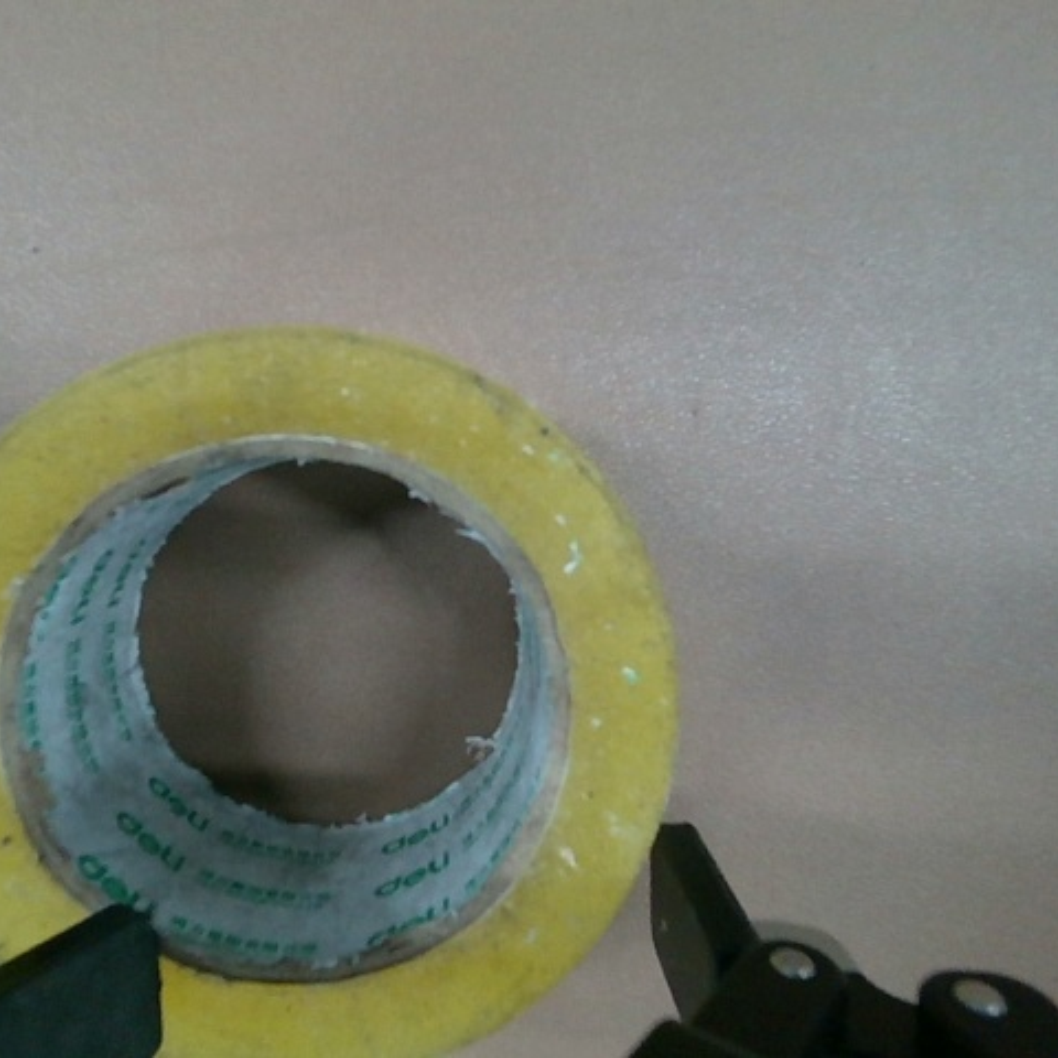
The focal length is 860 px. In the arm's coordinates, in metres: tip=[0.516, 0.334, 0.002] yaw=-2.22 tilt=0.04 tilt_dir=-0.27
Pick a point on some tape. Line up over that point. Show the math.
Tape: at (395, 935)
Going straight down, the gripper lands at: (401, 842)
Offset right in the image ≈ 0.002 m
Offset up in the image ≈ 0.001 m
Image right, in the arm's axes = (cos(yaw), sin(yaw)) = (cos(-2.22), sin(-2.22)) = (-0.605, -0.797)
Image up, in the arm's axes = (-sin(yaw), cos(yaw)) = (0.797, -0.605)
Move = offset right · image right + offset up · image up = 0.002 · (-0.605, -0.797) + 0.001 · (0.797, -0.605) = (0.000, -0.002) m
New position = tip + move = (0.516, 0.334) + (0.000, -0.002) = (0.516, 0.332) m
Length of the move = √(0.000² + (-0.002)²) = 0.002 m
Lined up before moving (within 0.02 m)? 0.002 < 0.02, so yes
